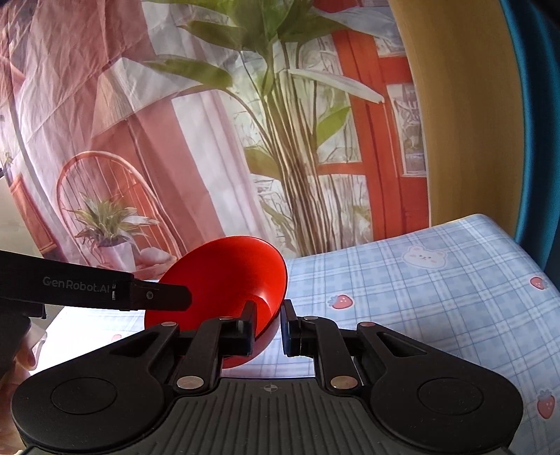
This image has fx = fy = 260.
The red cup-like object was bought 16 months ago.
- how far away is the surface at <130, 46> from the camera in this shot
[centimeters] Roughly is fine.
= 34
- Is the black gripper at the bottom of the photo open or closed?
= Open
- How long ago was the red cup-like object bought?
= The red cup-like object was bought 16 months ago.
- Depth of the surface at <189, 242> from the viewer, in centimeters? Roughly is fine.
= 58
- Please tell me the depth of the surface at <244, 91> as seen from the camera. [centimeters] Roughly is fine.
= 37
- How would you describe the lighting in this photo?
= Bright and even
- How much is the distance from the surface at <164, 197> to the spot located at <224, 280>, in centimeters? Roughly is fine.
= 37
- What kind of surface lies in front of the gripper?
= It is a pale blue checked surface with small red printed motifs.
